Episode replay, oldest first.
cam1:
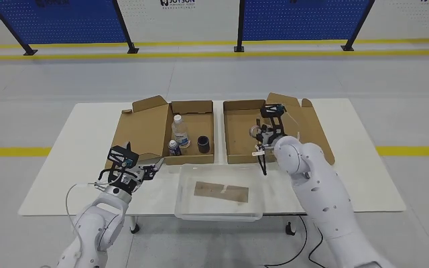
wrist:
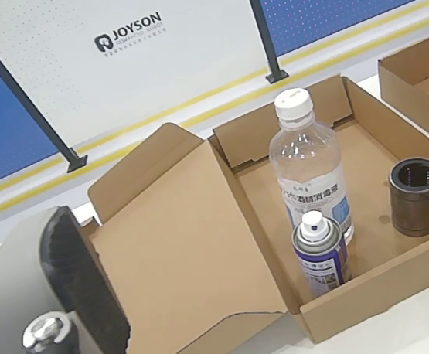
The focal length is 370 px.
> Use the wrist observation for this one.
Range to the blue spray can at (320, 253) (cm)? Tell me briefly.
Looks like 29.1 centimeters.
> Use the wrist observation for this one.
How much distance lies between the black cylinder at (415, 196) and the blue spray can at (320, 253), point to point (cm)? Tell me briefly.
Estimated: 11.9 centimeters.
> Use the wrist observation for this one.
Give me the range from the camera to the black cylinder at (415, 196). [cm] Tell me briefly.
Its depth is about 32.9 centimeters.
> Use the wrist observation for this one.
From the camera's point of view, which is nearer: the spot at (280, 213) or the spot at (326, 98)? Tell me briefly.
Closer: the spot at (280, 213)
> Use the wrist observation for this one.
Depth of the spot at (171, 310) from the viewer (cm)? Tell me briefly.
36.4 centimeters or so.
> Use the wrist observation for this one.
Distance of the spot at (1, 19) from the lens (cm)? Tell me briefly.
The camera is 217.5 centimeters from the spot at (1, 19).
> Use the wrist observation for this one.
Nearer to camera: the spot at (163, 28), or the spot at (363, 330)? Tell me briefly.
The closer one is the spot at (363, 330).
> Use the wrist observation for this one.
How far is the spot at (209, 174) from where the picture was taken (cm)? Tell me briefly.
47.8 centimeters or so.
